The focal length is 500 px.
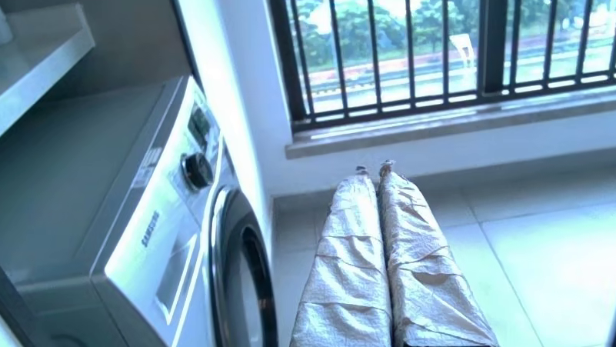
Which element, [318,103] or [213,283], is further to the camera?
[318,103]

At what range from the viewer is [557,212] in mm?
1798

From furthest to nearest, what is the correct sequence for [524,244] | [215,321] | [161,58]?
[524,244] > [161,58] > [215,321]

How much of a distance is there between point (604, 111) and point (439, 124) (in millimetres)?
631

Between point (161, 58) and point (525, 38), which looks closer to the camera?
point (161, 58)

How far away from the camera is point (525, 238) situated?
5.692ft

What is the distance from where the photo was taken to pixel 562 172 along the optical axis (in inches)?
77.37

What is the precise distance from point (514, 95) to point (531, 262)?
2.258 ft

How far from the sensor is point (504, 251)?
171.2 cm

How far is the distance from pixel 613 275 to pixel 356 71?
1.14 meters

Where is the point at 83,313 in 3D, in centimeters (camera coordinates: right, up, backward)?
(-25.5, -16.0, -56.6)

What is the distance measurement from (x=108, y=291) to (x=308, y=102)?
1.51 metres

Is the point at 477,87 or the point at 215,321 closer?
the point at 215,321

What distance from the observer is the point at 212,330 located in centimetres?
73.7

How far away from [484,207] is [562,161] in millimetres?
384

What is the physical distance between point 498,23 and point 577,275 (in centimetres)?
92.6

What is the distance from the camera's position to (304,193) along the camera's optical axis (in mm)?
2004

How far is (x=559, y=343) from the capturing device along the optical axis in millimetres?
1356

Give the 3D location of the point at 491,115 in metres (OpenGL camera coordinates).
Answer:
(0.703, 0.223, -1.891)

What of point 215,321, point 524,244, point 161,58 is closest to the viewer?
point 215,321

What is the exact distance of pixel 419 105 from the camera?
1.99m

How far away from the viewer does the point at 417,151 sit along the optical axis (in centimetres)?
193.1

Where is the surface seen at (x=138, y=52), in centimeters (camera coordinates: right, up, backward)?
(-35.3, 25.0, -107.8)
